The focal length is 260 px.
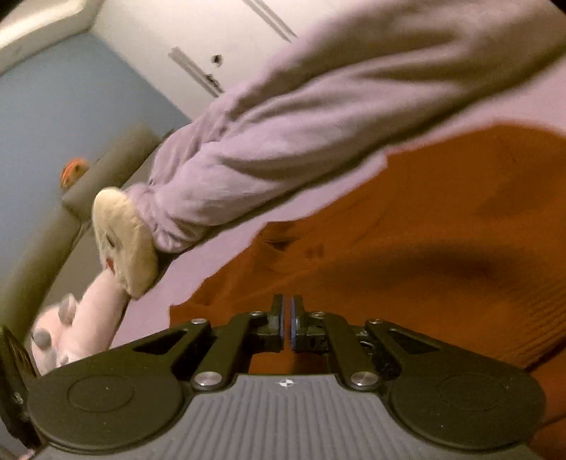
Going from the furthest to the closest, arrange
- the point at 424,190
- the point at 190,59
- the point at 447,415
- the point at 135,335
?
the point at 190,59, the point at 135,335, the point at 424,190, the point at 447,415

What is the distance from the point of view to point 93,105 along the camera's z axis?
1.412 meters

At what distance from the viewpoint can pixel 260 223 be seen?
36.9 cm

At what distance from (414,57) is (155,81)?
8.204ft

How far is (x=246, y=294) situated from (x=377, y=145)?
21.6 cm

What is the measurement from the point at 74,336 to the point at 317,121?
763 millimetres

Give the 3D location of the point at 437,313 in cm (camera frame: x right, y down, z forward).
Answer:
(7.7, 3.9, 11.5)

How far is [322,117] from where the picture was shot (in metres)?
0.278

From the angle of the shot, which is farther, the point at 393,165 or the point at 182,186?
the point at 182,186

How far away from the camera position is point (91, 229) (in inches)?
42.74

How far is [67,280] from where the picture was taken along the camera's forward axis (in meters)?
0.909

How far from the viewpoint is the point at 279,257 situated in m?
0.258

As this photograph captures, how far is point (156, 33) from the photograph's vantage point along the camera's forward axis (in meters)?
1.503

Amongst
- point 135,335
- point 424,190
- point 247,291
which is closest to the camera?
point 424,190

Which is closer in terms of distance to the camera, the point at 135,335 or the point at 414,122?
the point at 414,122

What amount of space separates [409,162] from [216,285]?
25.9cm

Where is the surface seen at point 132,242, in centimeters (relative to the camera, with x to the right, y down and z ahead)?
(-33.9, 1.0, 50.2)

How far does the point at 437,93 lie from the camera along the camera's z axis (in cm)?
20.1

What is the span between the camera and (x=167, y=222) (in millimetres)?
519

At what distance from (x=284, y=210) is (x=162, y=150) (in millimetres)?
758

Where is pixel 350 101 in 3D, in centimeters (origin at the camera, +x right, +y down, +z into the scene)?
(7.0, -15.0, 25.4)

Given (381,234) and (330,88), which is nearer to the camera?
(381,234)

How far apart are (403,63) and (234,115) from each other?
30.1 centimetres
